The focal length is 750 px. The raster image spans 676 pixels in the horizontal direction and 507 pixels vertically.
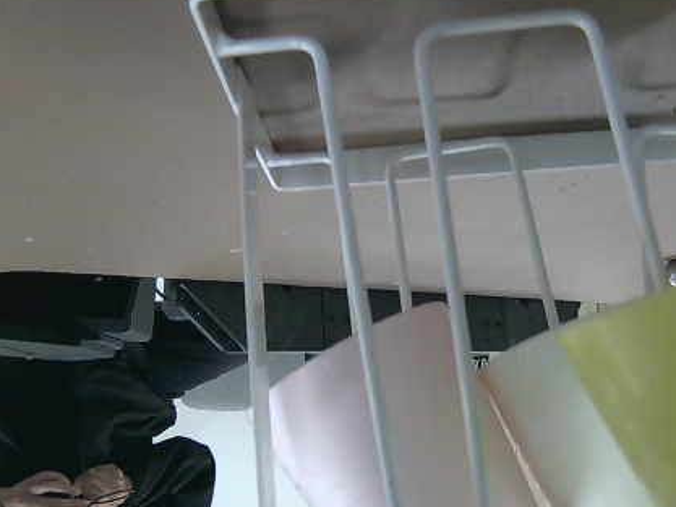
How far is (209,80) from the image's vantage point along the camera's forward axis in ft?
0.750

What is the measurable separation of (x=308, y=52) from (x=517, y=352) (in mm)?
105

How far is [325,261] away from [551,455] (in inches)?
10.66

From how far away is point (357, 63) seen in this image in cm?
22.2

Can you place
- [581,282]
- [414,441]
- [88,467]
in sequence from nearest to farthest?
[414,441] → [581,282] → [88,467]

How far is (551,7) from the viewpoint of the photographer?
19.7 centimetres

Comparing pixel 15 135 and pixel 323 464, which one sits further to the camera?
pixel 15 135

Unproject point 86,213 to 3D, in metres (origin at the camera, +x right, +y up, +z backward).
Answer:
(-0.112, 0.018, -0.347)

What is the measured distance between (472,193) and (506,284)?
0.831ft

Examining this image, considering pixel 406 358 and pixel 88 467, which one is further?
pixel 88 467

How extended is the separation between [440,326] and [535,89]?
0.275 feet

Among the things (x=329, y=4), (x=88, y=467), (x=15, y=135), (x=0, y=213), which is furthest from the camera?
(x=88, y=467)

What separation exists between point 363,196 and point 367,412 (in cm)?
15.4

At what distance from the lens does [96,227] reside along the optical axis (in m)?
0.370

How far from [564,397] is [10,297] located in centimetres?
38.2

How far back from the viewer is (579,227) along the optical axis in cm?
42.4

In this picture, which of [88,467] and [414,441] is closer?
[414,441]

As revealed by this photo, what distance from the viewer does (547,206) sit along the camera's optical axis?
0.380 meters

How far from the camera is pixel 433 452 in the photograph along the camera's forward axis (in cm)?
21.8

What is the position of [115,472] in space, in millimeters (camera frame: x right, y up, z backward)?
(-385, -381, -1320)

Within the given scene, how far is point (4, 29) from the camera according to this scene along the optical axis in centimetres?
19.7

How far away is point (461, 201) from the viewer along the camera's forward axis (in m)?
0.363

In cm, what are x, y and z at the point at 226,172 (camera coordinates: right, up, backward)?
(-4.4, 3.2, -30.7)
